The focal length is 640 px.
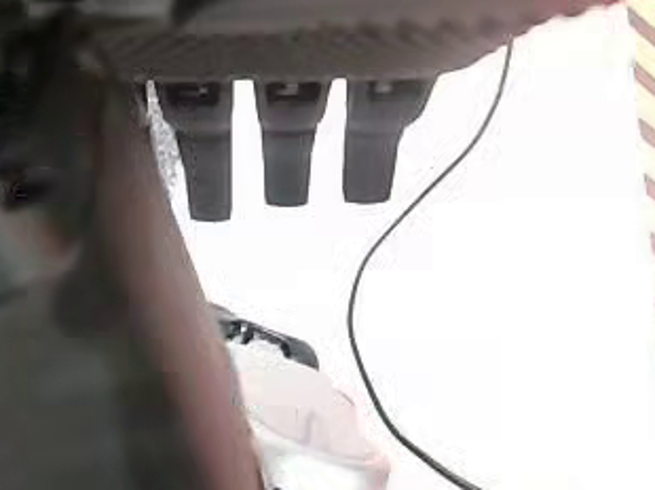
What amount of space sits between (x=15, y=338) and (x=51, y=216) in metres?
0.016

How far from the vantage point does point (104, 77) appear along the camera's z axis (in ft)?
0.220

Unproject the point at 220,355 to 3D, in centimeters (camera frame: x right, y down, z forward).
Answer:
(-1.7, 1.7, 9.7)

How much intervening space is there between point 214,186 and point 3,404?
3.67 inches

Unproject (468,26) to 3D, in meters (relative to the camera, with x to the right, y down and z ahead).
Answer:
(0.014, -0.022, 0.068)

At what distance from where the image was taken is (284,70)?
0.075 m

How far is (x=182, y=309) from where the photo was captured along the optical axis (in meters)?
0.084

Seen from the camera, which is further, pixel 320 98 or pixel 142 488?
pixel 320 98

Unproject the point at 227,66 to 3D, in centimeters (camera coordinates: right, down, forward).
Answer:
(-1.2, -2.0, 7.3)

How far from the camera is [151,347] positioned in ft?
0.259

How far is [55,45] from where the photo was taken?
0.061 metres

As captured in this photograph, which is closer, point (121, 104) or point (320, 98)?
point (121, 104)

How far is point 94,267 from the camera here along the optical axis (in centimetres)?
6.9

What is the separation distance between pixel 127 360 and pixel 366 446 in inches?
10.05

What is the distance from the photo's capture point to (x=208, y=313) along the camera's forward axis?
9.5cm

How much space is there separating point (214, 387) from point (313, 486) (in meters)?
0.199

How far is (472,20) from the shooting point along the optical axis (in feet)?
0.217

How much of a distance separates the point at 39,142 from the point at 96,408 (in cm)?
3.5

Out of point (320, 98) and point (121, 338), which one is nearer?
point (121, 338)

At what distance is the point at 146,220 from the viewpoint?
0.247 ft

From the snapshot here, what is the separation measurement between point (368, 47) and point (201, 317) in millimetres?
43
